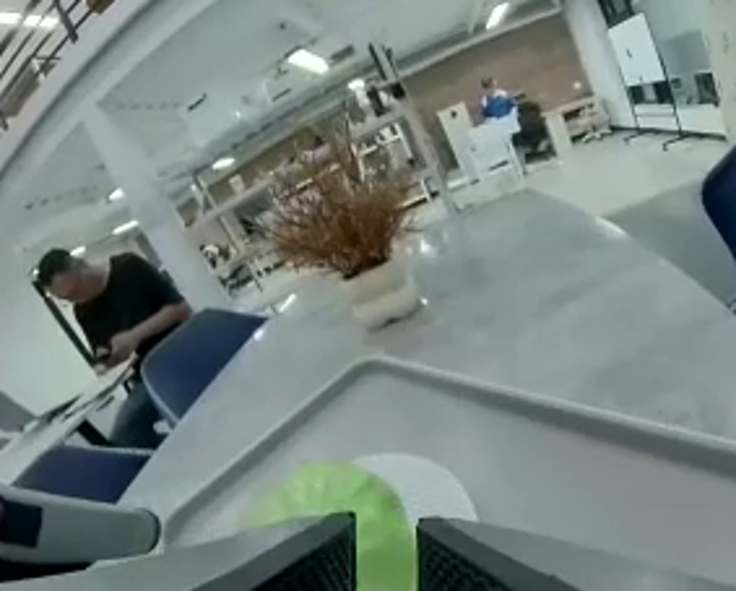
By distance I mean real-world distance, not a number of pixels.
Q: Could you work out the distance between the spot at pixel (589, 248) and the spot at pixel (620, 532)?
A: 38.1 centimeters.
Q: Need depth of the spot at pixel (664, 227) from the camera.
A: 226.0 centimeters.
Q: How far into the scene is the spot at pixel (188, 22), counting from the camera?
A: 226.3 centimeters.
Q: Compute the depth of the spot at pixel (620, 532) in camera coordinates.
A: 13.4 centimeters.
Q: In this picture, how far from the camera is the spot at pixel (589, 248)?
A: 44.0 centimeters.
Q: For this image, determine the depth of the spot at pixel (521, 303).
A: 40.0 centimeters.
Q: Tell me the distance from the camera to the spot at pixel (399, 292).
A: 50.2 centimeters.
